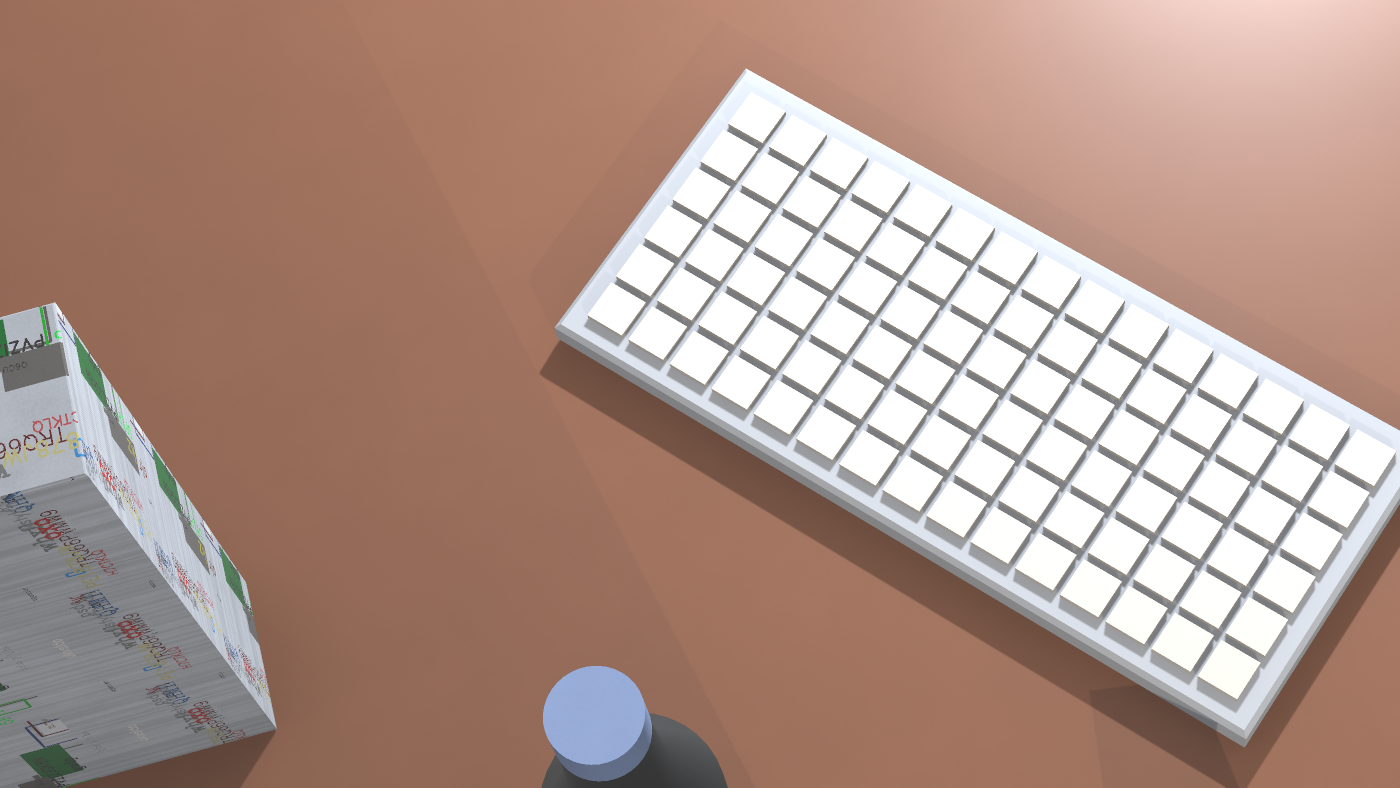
Guess how far point (1201, 376) is from the lens. Use a full sentence.
Answer: From where the picture was taken, point (1201, 376) is about 4.0 ft away.
how far is it point (437, 78) to the keyboard @ (995, 402)
Tell me briefly.
Answer: Straight-line distance, point (437, 78) to the keyboard @ (995, 402): 0.9 ft.
Estimate the distance that separates point (853, 548) and point (145, 411). Use a full sentence.
Answer: distance from point (853, 548) to point (145, 411) is roughly 0.9 ft
Could you estimate how far point (903, 411) is from the camera? Use a full sentence.
Answer: The depth of point (903, 411) is 4.0 ft.
